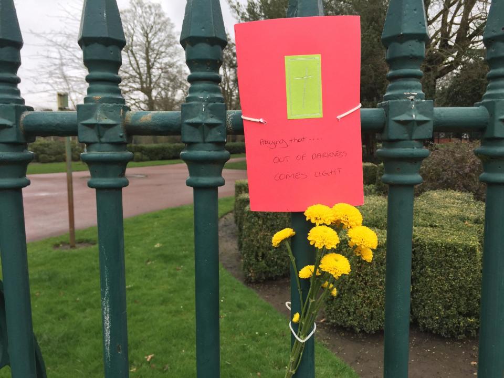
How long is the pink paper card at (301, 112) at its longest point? 29.3 centimeters.
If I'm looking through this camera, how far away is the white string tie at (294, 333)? 84.0 centimeters.
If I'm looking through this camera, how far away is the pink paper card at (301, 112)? 83.1 centimeters.
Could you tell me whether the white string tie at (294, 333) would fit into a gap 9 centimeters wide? Yes.
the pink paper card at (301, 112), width 17.7 centimeters.
